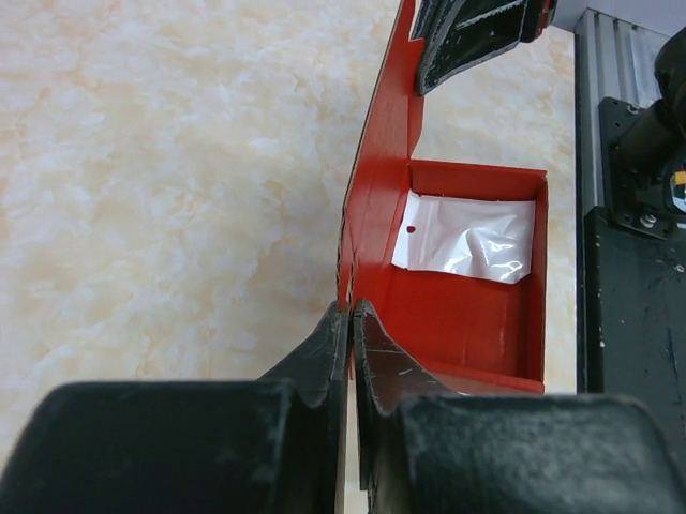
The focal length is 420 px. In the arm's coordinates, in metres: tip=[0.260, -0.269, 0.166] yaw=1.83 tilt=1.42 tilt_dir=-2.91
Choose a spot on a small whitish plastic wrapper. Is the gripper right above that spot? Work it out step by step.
Small whitish plastic wrapper: at (458, 236)
Spot straight below the gripper: (318, 405)
Offset right in the image ≈ 0.073 m
Offset up in the image ≈ 0.081 m
Image right, in the arm's axes = (cos(yaw), sin(yaw)) = (cos(1.83), sin(1.83)) = (-0.256, 0.967)
Image up, in the arm's axes = (-sin(yaw), cos(yaw)) = (-0.967, -0.256)
Move = offset right × image right + offset up × image up = 0.073 × (-0.256, 0.967) + 0.081 × (-0.967, -0.256) = (-0.097, 0.050) m
New position = tip + move = (0.260, -0.269) + (-0.097, 0.050) = (0.163, -0.219) m
Distance to move = √((-0.097)² + 0.050²) = 0.109 m
Lined up (within 0.02 m)? 0.109 ≥ 0.02, so no
